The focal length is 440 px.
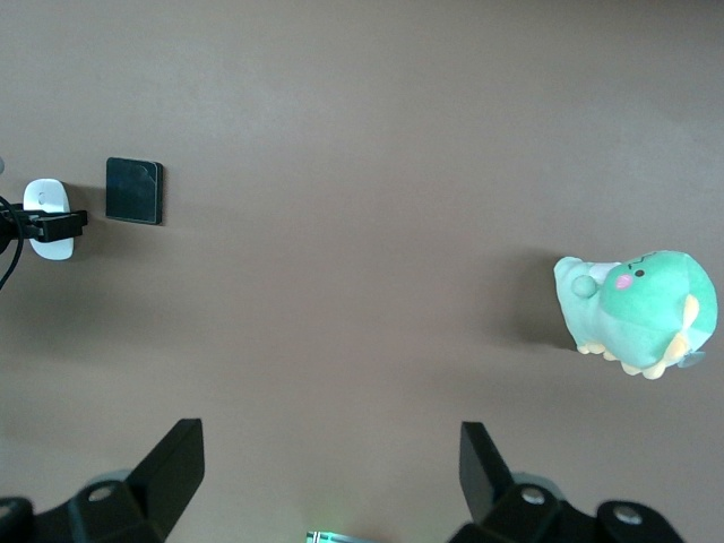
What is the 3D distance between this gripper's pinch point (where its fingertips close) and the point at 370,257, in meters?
0.448

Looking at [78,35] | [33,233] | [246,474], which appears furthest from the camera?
[246,474]

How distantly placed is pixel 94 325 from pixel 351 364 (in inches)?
15.22

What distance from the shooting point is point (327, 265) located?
0.609 m

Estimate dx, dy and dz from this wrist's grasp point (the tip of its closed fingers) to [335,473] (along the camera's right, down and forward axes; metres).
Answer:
(-0.035, 0.249, 0.508)

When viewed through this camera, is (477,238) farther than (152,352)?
No

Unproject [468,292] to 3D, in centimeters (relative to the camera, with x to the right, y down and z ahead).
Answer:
(14.4, 2.7, 60.6)

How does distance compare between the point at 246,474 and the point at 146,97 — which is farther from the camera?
the point at 246,474

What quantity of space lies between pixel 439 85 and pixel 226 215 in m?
0.331

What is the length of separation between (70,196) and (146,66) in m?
0.211

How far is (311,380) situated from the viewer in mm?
644

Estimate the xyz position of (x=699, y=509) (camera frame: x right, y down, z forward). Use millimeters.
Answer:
(498, 352, 647)

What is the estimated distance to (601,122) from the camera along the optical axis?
1.819 ft

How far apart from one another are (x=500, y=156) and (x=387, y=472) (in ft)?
1.599

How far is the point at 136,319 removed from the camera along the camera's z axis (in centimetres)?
64.0

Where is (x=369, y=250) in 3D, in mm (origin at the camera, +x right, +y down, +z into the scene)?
(6, -31, 602)

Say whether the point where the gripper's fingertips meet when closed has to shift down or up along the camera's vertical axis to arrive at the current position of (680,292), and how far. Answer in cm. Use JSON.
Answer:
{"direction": "up", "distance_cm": 4.1}

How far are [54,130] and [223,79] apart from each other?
0.814 feet

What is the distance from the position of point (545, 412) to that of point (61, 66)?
823 millimetres

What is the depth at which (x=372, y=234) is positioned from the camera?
59.8 centimetres

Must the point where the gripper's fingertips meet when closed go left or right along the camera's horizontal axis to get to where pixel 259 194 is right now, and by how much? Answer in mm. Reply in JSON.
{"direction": "left", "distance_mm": 132}

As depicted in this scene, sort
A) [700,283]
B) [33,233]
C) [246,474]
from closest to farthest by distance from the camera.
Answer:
[700,283], [33,233], [246,474]

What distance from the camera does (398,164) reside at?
1.898 ft

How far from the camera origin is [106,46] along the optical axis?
570 mm

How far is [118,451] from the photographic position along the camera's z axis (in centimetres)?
68.6

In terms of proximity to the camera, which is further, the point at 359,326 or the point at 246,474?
the point at 246,474

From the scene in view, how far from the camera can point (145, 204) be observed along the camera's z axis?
23.32 inches
